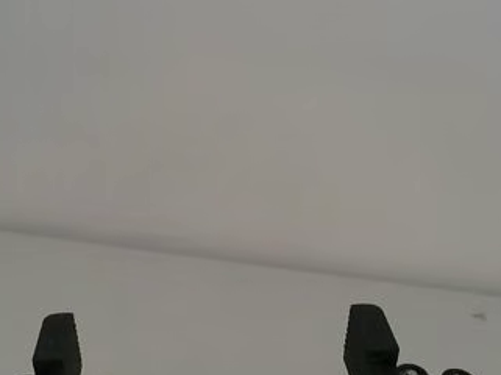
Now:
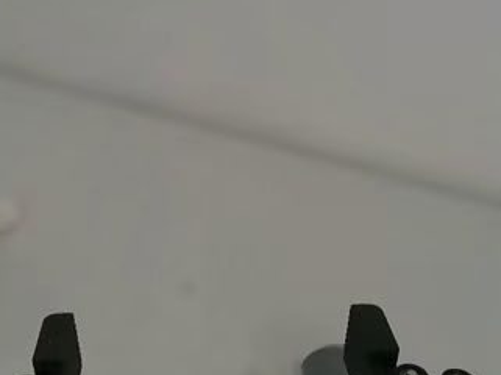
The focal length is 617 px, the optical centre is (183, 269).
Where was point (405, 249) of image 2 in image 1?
[285, 310]
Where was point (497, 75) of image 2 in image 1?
[333, 161]
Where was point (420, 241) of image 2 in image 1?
[297, 302]
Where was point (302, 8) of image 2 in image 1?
[171, 123]
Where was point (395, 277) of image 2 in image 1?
[280, 335]
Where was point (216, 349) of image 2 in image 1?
out of view
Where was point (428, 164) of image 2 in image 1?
[295, 239]
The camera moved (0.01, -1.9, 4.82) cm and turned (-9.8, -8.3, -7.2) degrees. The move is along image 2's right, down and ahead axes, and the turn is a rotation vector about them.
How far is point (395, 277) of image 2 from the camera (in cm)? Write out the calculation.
Match in image 1: (280, 335)
Lens distortion: small
With the camera's turn undone = (280, 335) rotated by (9.8, 8.3, 7.2) degrees = (371, 247)
Shift in y = 247 - 277 = -30 px
Pixels from centre = 247 - 269 = -22 px
Depth = (focal length * move down - pixels from centre * move ahead) / shift = (617 * (-1.9) - (-22) * 4.82) / (-30) = (-1172.3 - (-106.04)) / (-30) = -1066.26 / (-30) = 35.5 cm
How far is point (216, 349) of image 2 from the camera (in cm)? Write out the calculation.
Match in image 1: out of view, so can't triangulate
Estimated depth ≈ 32.8 cm
